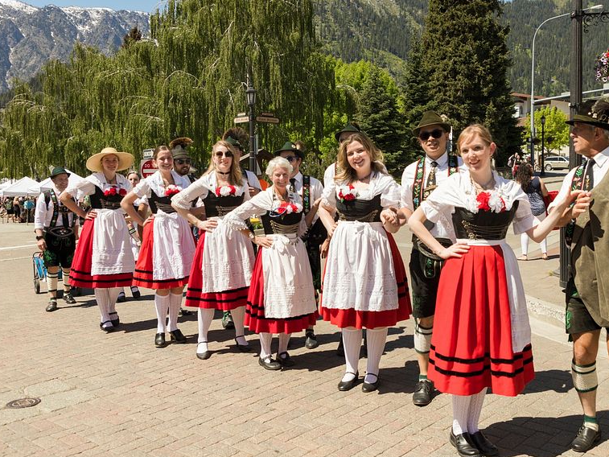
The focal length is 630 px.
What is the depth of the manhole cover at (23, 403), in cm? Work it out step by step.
Edges: (5, 405), (41, 400)
Actual size ~ 31.2 cm
Apparent size = sqrt((41 - 5)**2 + (405 - 400)**2) = 36 px
Depth = focal length * actual size / apparent size = 630 * 31.2 / 36 = 546.0 cm
